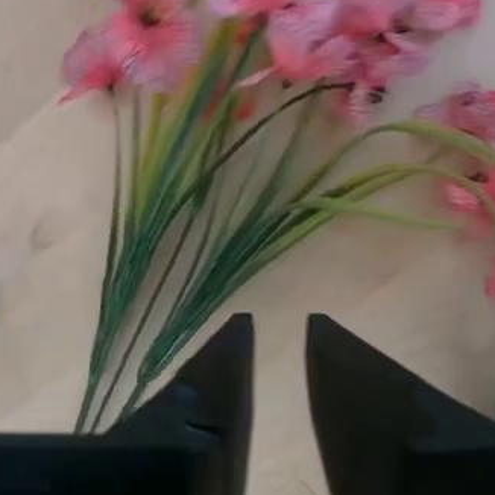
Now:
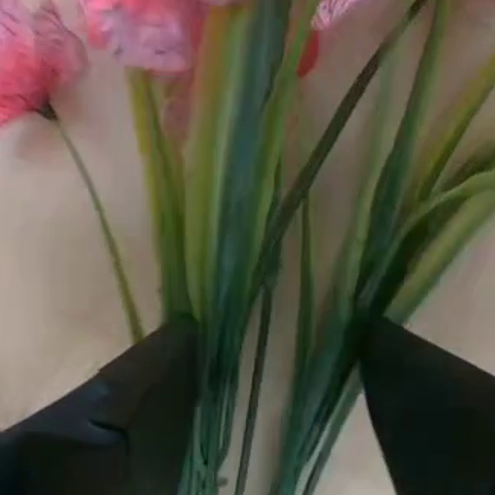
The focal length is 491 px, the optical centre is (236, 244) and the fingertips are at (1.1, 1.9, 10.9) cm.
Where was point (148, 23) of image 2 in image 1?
[150, 64]
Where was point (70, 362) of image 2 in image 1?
[80, 224]
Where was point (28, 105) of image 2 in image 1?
[104, 85]
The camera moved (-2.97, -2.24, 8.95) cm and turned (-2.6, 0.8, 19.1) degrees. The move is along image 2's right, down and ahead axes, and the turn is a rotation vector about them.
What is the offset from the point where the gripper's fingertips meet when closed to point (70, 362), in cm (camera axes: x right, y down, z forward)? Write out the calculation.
Match in image 1: (80, 224)
Lens distortion: small
Without the rotation = (80, 224) rotated by (2.6, -0.8, -19.1) degrees = (71, 256)
Shift in y = 256 - 362 = -106 px
Pixels from centre = 256 - 244 = 12 px
Depth = (focal length * move down - pixels from centre * move ahead) / shift = (491 * (-2.24) - 12 * 8.95) / (-106) = (-1099.84 - 107.4) / (-106) = -1207.24 / (-106) = 11.4 cm
Right of the camera = (x - centre x) * depth / focal length = (70 - 236) * 11.4 / 491 = -3.9 cm
Down from the camera = (y - centre y) * depth / focal length = (362 - 244) * 11.4 / 491 = 2.7 cm
Offset = (right, down, depth) - fingertips = (-3.9, 2.7, 11.4) - (1.1, 1.9, 10.9) = (-5.0, 0.8, 0.5) cm
Would the fingertips close on that exact spot? maybe
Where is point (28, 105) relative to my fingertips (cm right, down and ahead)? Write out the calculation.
Match in image 1: (104, 85)
Lens distortion: small, but the shift is too small to rely on once the turn is undone
Depth by eye ~ 10.1 cm
Right of the camera = (x - centre x) * depth / focal length = (28 - 236) * 10.1 / 491 = -4.3 cm
Down from the camera = (y - centre y) * depth / focal length = (105 - 244) * 10.1 / 491 = -2.9 cm
Offset = (right, down, depth) - fingertips = (-4.3, -2.9, 10.1) - (1.1, 1.9, 10.9) = (-5.4, -4.8, -0.8) cm
Would the fingertips close on that exact spot? no
